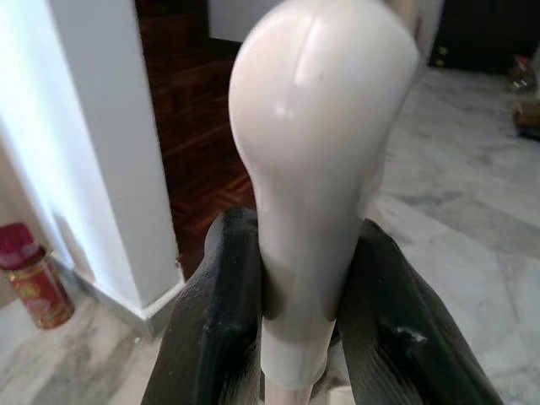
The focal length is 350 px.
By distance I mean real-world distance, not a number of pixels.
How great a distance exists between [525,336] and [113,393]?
1.128 metres

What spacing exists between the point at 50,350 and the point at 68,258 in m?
0.265

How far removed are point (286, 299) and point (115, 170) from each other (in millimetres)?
703

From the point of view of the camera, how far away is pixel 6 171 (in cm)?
94.1

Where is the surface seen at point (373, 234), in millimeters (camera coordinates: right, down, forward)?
(22, 7, 78)

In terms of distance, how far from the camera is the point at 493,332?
0.987m

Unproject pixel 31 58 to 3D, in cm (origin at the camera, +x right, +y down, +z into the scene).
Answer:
(-42.6, -25.3, 59.6)

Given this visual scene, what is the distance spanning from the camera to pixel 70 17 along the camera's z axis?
20.67 inches

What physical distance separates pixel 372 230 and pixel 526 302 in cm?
130.5

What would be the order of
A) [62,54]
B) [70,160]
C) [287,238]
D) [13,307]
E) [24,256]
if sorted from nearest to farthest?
[287,238] → [62,54] → [70,160] → [24,256] → [13,307]

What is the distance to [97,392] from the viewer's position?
84.6cm

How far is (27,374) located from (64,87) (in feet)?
2.488

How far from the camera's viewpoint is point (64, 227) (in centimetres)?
94.6

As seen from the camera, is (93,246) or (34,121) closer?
(34,121)

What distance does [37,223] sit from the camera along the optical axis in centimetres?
105.2

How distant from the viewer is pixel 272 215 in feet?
0.214

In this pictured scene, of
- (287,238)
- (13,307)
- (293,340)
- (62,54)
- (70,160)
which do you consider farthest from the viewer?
(13,307)

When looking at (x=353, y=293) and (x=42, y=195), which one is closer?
(x=353, y=293)

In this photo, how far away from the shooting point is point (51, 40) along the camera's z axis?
532 millimetres

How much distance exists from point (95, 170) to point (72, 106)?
0.131m

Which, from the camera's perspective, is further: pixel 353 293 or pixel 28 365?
pixel 28 365

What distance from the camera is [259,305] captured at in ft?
0.209

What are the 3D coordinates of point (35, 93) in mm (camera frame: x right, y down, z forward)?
(-461, -211, 654)
